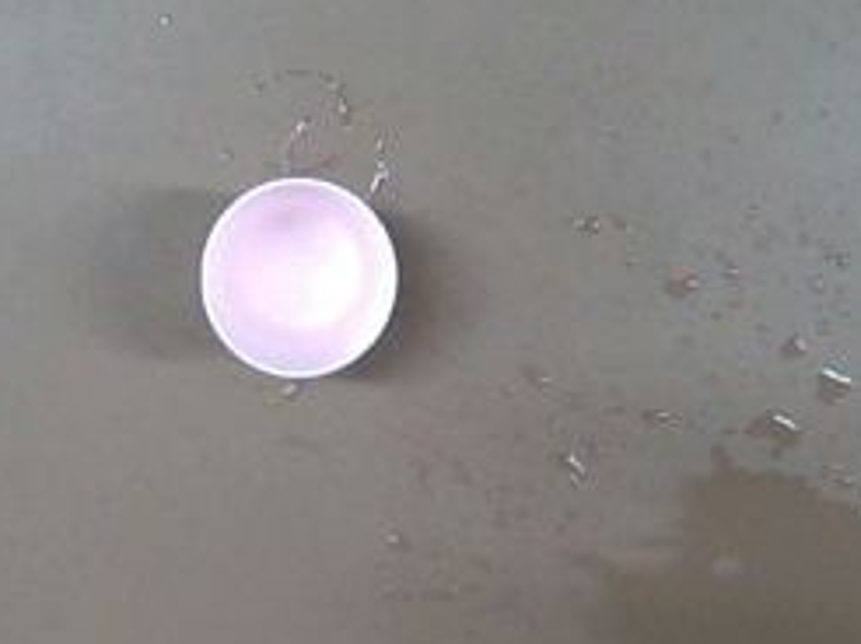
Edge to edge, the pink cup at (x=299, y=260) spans 7.8 centimetres.
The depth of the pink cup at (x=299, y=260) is 54.4 centimetres.
